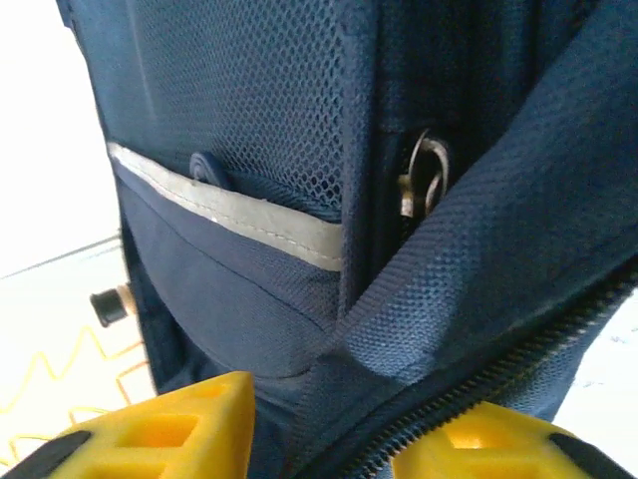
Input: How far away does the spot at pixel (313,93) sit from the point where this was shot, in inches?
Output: It's 3.2 in away.
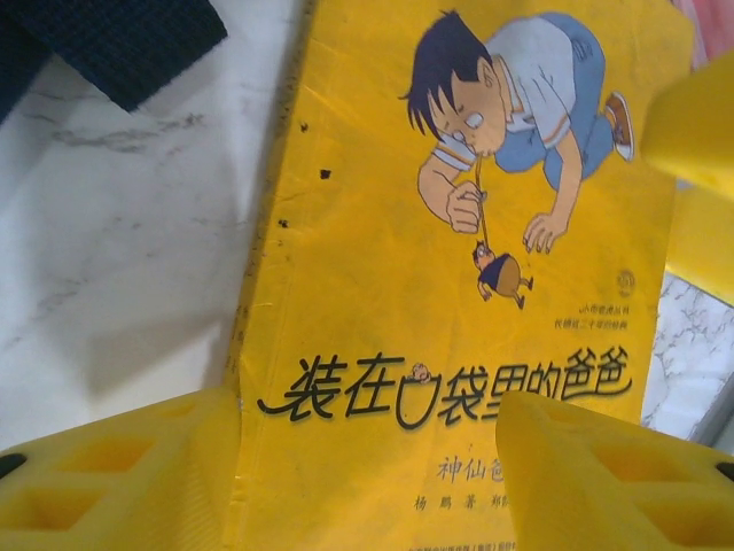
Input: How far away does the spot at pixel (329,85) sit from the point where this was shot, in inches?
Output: It's 4.2 in away.
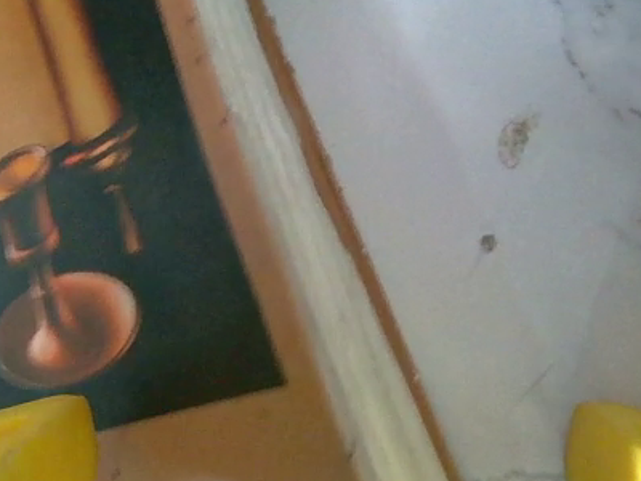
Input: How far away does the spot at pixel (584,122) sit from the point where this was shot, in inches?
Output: It's 3.5 in away.
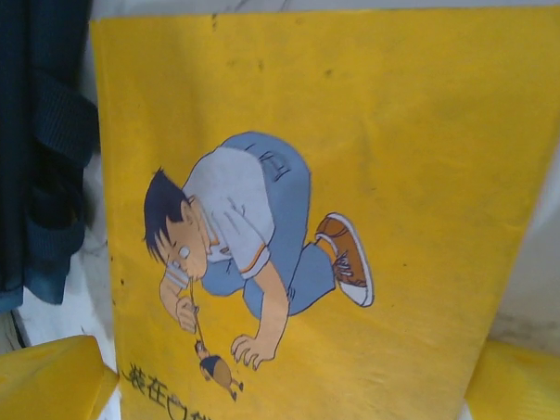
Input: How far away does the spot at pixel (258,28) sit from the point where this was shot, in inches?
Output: It's 3.7 in away.
